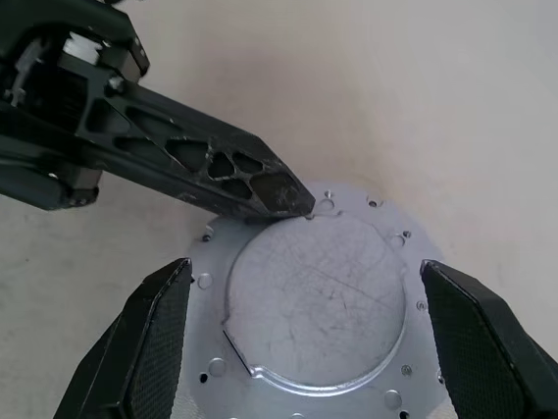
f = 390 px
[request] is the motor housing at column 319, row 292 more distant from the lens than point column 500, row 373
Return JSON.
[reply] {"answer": true}
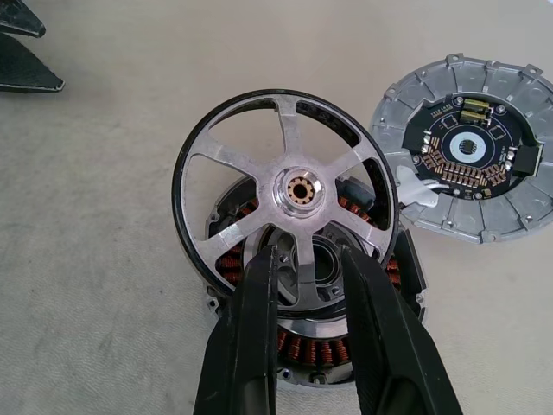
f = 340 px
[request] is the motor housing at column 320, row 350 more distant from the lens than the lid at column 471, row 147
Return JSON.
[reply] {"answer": false}
